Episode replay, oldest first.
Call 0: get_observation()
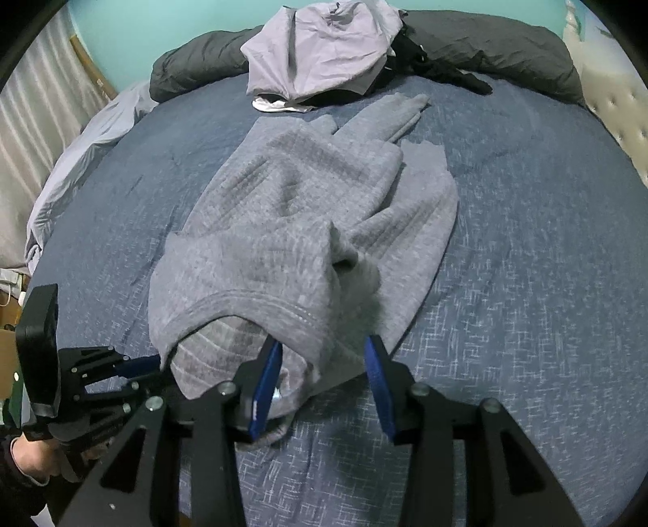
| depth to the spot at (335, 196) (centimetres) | 27.0 |
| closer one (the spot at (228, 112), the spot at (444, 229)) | spot at (444, 229) |
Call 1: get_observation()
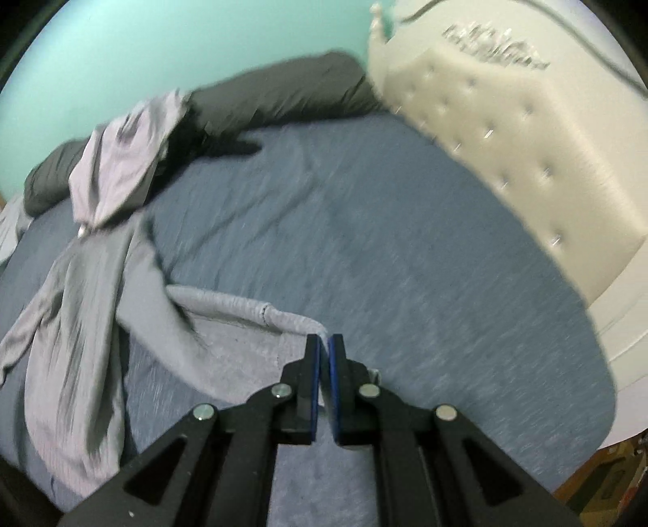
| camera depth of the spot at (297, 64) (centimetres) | 65.2 |
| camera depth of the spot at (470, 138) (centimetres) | 50.5 |
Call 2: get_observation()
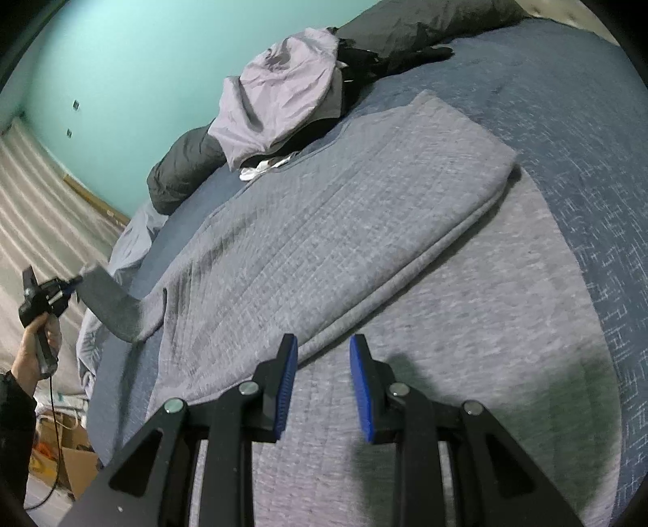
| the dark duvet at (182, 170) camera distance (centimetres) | 82.5 |
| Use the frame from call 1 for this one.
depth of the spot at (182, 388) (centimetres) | 25.0 |
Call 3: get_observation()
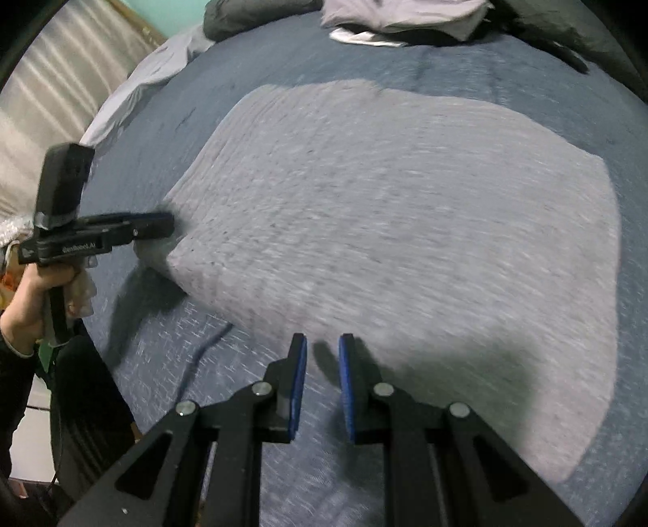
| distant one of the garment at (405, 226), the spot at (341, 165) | spot at (341, 165) |
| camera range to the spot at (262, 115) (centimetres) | 23.2 |
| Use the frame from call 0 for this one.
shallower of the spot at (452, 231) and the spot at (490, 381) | spot at (490, 381) |
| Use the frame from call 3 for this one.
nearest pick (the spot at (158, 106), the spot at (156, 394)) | spot at (156, 394) |
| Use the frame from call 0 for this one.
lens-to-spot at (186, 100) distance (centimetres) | 66.4 |
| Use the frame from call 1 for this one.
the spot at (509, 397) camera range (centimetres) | 22.0 |
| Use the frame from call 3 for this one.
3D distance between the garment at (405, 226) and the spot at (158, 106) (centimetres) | 76.1 |
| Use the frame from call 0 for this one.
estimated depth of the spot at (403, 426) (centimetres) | 6.5 |
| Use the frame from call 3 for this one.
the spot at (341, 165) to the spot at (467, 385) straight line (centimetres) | 17.1 |
